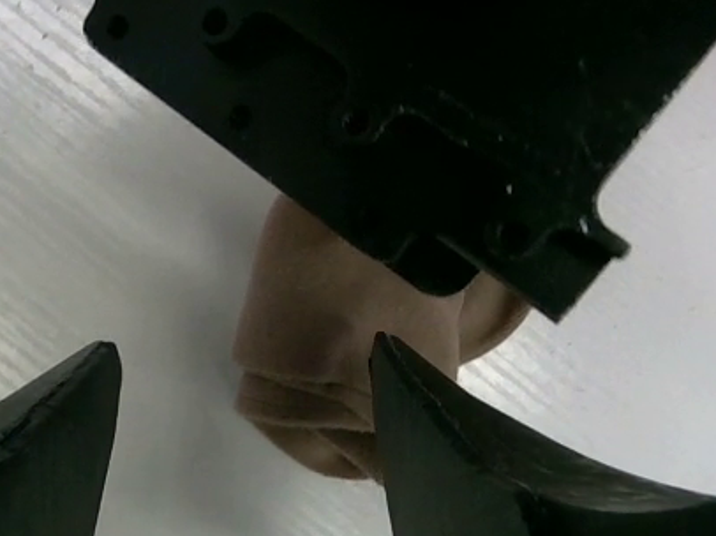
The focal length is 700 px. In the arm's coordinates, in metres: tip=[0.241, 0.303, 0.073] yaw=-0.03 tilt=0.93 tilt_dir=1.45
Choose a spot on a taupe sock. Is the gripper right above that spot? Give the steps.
Taupe sock: pixel (309, 349)
Going straight down, the gripper lands at: (237, 349)
Offset right in the image ≈ 0.016 m
Offset up in the image ≈ 0.000 m
Image right, in the arm's axes = (cos(yaw), sin(yaw)) = (cos(-0.03), sin(-0.03)) = (1.000, -0.030)
Image up, in the arm's axes = (-sin(yaw), cos(yaw)) = (0.030, 1.000)
Move = offset right · image right + offset up · image up = 0.016 · (1.000, -0.030) + 0.000 · (0.030, 1.000) = (0.016, 0.000) m
Goal = tip + move = (0.241, 0.303) + (0.016, 0.000) = (0.257, 0.303) m
Length of the move = √(0.016² + 0.000²) = 0.016 m
Lined up (within 0.02 m)? 0.016 < 0.02, so yes
